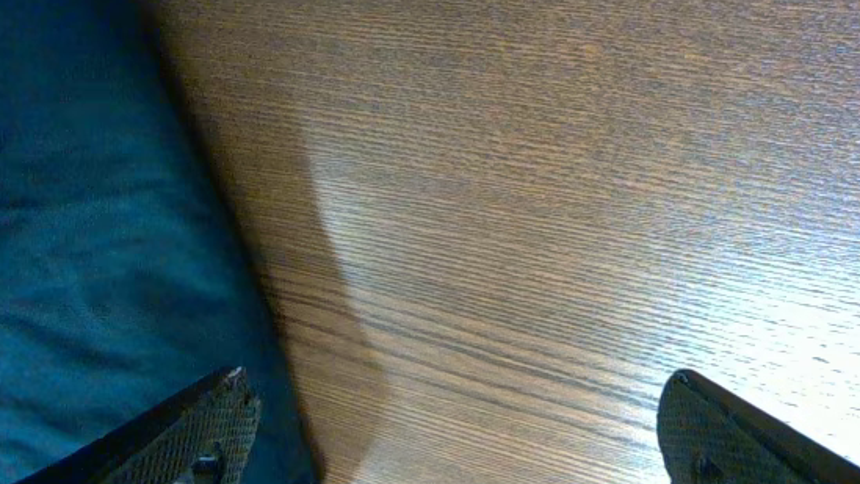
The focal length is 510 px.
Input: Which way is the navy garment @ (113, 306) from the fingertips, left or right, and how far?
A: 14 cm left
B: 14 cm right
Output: A
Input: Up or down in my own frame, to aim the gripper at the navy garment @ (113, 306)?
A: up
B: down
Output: B
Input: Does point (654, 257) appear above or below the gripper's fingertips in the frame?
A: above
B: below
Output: A
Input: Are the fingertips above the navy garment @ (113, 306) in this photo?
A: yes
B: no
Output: B
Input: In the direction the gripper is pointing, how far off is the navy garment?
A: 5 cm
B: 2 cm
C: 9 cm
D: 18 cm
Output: C
